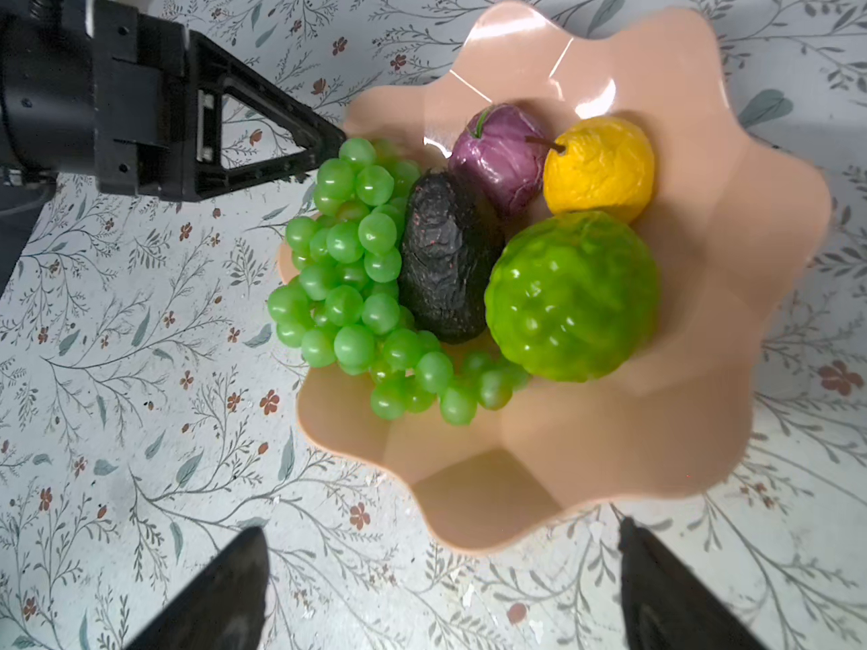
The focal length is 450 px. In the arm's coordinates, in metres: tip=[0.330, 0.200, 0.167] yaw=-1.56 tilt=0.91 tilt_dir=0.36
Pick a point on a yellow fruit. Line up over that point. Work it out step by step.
Yellow fruit: at (601, 172)
Where the gripper would land: (540, 519)
Gap right in the image ≈ 0.040 m
Gap up in the image ≈ 0.134 m
Image right, in the arm's axes = (cos(yaw), sin(yaw)) = (cos(-1.56), sin(-1.56)) = (0.011, -1.000)
Image up, in the arm's axes = (-sin(yaw), cos(yaw)) = (1.000, 0.011)
Move = gap right * image right + gap up * image up = 0.040 * (0.011, -1.000) + 0.134 * (1.000, 0.011) = (0.134, -0.039) m
New position = tip + move = (0.330, 0.200) + (0.134, -0.039) = (0.464, 0.161) m
Distance to move = sqrt(0.134^2 + (-0.039)^2) = 0.140 m
Lined up to begin with (within 0.02 m)? 0.140 >= 0.02, so no
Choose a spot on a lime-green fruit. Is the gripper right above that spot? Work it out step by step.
Lime-green fruit: at (570, 298)
Where the gripper would land: (540, 519)
Gap right in the image ≈ 0.024 m
Gap up in the image ≈ 0.074 m
Image right, in the arm's axes = (cos(yaw), sin(yaw)) = (cos(-1.56), sin(-1.56)) = (0.011, -1.000)
Image up, in the arm's axes = (-sin(yaw), cos(yaw)) = (1.000, 0.011)
Move = gap right * image right + gap up * image up = 0.024 * (0.011, -1.000) + 0.074 * (1.000, 0.011) = (0.074, -0.023) m
New position = tip + move = (0.330, 0.200) + (0.074, -0.023) = (0.404, 0.177) m
Distance to move = sqrt(0.074^2 + (-0.023)^2) = 0.077 m
Lined up (within 0.02 m)? 0.077 >= 0.02, so no
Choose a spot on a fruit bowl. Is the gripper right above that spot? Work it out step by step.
Fruit bowl: at (642, 432)
Where the gripper would land: (540, 519)
Gap right in the image ≈ 0.041 m
Gap up in the image ≈ 0.031 m
Image right, in the arm's axes = (cos(yaw), sin(yaw)) = (cos(-1.56), sin(-1.56)) = (0.011, -1.000)
Image up, in the arm's axes = (-sin(yaw), cos(yaw)) = (1.000, 0.011)
Move = gap right * image right + gap up * image up = 0.041 * (0.011, -1.000) + 0.031 * (1.000, 0.011) = (0.031, -0.041) m
New position = tip + move = (0.330, 0.200) + (0.031, -0.041) = (0.361, 0.159) m
Distance to move = sqrt(0.031^2 + (-0.041)^2) = 0.051 m
Lined up (within 0.02 m)? 0.051 >= 0.02, so no
